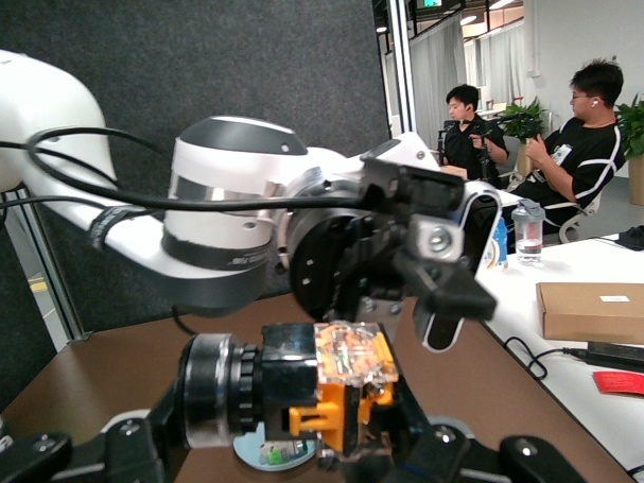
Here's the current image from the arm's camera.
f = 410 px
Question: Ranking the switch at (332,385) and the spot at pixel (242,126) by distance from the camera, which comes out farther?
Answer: The spot at pixel (242,126).

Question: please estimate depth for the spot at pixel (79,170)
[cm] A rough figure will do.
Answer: 35 cm.

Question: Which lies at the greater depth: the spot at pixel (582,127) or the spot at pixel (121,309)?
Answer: The spot at pixel (582,127).

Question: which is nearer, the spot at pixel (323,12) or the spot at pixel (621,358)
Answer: The spot at pixel (621,358).

